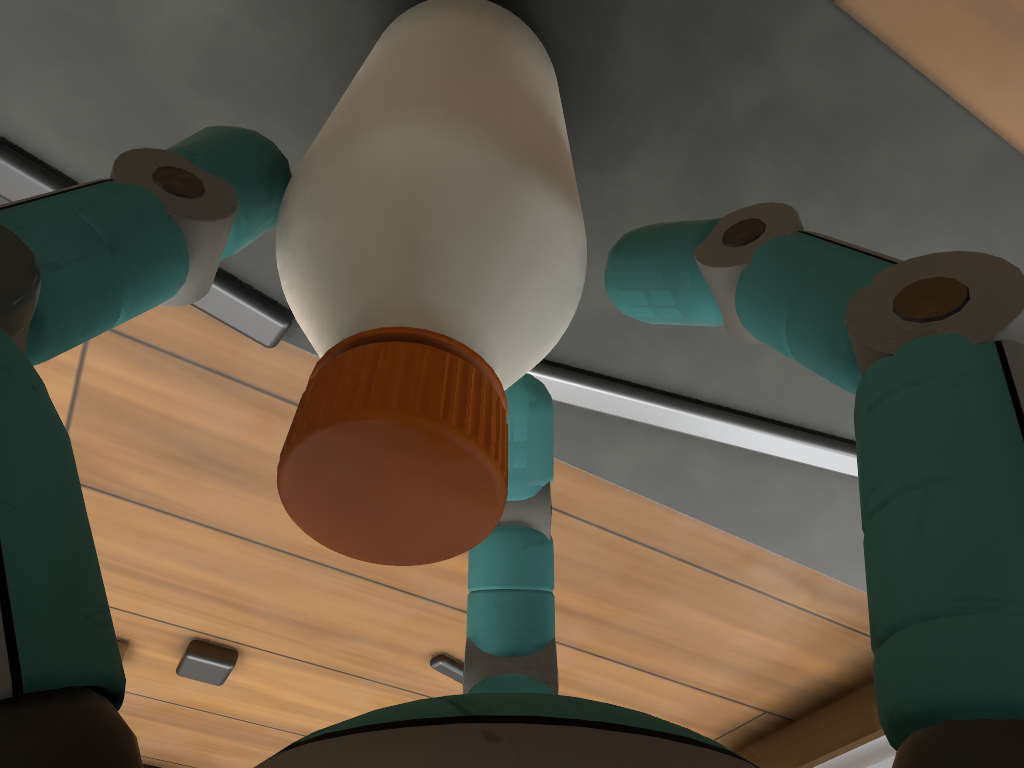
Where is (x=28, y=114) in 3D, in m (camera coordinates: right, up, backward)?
(-0.172, 0.096, -0.238)

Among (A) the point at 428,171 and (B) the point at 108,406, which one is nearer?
(A) the point at 428,171

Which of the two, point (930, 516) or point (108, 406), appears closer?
point (930, 516)

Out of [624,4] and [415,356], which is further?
[624,4]

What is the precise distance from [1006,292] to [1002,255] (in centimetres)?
22.8

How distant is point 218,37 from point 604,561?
1.068 feet

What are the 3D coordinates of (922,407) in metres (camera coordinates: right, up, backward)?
(0.048, -0.003, -0.079)

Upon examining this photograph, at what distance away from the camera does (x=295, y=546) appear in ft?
1.32

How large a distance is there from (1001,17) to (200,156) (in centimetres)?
24.6

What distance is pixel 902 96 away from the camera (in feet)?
0.75

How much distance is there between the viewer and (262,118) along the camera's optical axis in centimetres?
23.8

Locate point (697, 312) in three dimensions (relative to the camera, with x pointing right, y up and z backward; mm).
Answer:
(37, 14, -136)

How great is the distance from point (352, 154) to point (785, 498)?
31.6 cm

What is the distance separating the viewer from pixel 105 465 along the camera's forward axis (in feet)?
1.18

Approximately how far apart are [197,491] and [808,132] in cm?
34.3

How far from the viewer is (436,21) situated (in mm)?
180

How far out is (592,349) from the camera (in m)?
0.30

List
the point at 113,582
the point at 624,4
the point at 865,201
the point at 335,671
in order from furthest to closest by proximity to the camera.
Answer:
the point at 335,671
the point at 113,582
the point at 865,201
the point at 624,4

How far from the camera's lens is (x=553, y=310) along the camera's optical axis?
13.0 centimetres

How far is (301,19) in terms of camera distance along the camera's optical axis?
0.22 m

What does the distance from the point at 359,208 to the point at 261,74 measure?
0.487 ft

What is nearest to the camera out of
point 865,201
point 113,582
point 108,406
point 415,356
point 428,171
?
point 415,356

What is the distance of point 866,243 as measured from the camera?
0.27m
